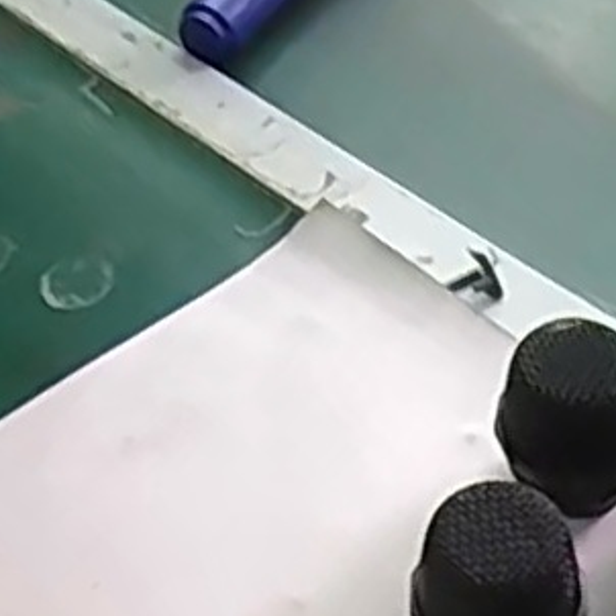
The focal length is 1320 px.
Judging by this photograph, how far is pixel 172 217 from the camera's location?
1.809 feet

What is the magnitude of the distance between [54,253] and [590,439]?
0.802 ft

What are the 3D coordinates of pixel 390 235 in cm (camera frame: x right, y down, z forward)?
(3.3, -2.9, 52.8)

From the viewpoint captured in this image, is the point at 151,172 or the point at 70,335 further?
the point at 151,172

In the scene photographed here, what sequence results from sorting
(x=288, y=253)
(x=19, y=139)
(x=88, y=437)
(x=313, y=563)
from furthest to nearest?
(x=19, y=139), (x=288, y=253), (x=88, y=437), (x=313, y=563)

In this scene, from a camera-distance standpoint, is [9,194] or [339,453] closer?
[339,453]

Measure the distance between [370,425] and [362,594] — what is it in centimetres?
6.7

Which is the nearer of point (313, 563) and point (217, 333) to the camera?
point (313, 563)

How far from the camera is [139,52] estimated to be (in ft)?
2.087

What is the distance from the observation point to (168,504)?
0.446 meters

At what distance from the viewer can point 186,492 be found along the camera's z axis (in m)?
0.450

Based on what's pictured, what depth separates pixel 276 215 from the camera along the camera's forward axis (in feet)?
1.800

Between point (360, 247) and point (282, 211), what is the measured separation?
0.145 ft

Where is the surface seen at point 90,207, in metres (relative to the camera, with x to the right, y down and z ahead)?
(-0.090, -0.042, 0.557)

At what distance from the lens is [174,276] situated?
0.529 metres

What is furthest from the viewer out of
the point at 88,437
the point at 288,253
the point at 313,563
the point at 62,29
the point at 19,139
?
the point at 62,29

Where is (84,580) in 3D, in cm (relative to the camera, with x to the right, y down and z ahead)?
(-7.1, 8.7, 43.0)

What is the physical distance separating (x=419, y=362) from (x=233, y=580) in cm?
10.9

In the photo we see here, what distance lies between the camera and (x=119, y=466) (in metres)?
0.462

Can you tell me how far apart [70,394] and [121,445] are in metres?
0.034

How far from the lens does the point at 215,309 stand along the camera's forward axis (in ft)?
1.679

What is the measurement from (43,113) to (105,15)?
76mm

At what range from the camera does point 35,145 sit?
590 mm
